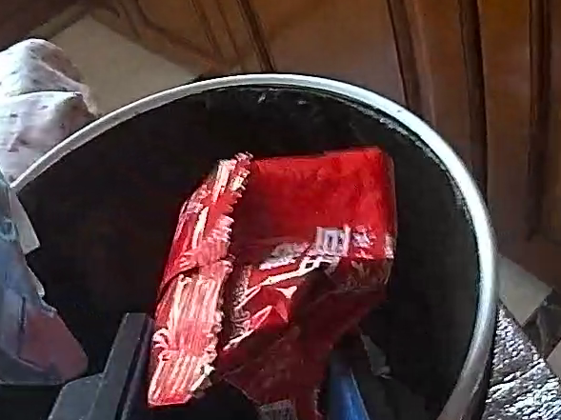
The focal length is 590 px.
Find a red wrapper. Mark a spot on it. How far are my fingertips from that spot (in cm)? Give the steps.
Where the fingertips would meet: at (234, 341), depth ≈ 12.9 cm
Red wrapper: at (277, 263), depth ≈ 11.4 cm
Forward = object depth - fingertip depth = 11.4 - 12.9 = -1.5 cm
Right of the fingertips ≈ 0.8 cm
Down from the fingertips ≈ -2.0 cm
Total distance = √(forward² + right² + down²) = √((-1.5)² + 0.8² + (-2.0)²) = 2.6 cm
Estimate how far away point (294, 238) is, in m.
0.120
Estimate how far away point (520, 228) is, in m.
0.585
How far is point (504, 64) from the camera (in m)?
0.460
